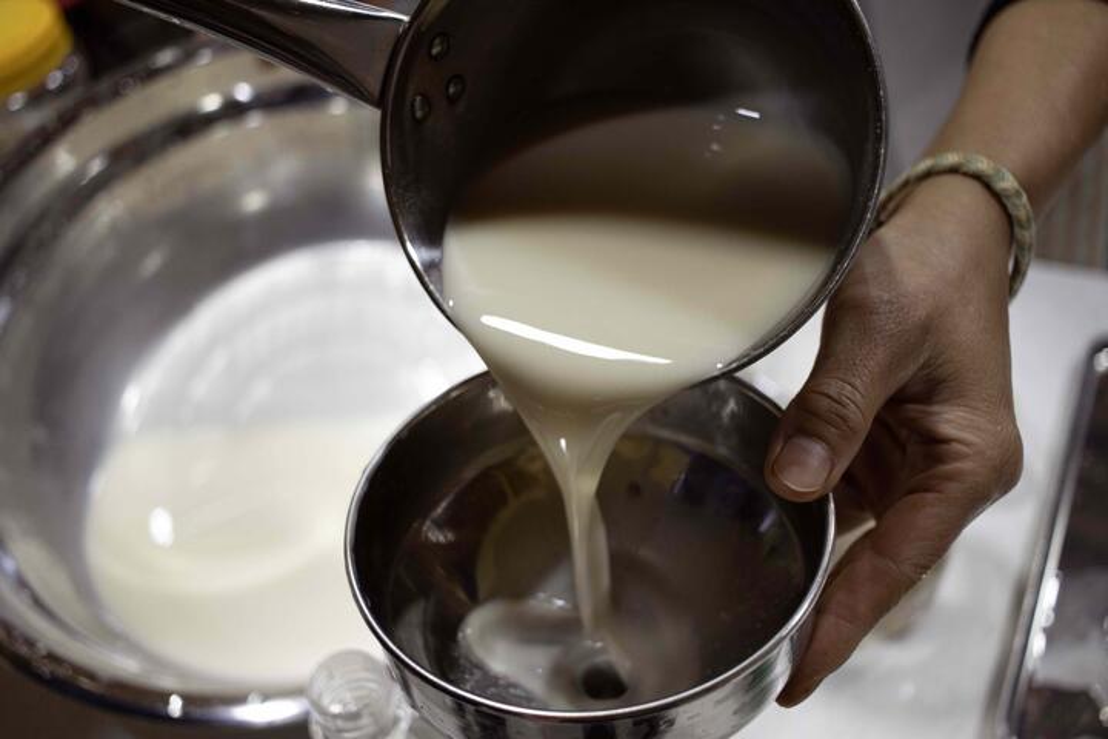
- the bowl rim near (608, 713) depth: 49.0 centimeters
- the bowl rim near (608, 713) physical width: 13.4 centimeters
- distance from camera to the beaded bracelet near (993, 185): 62.8 centimeters
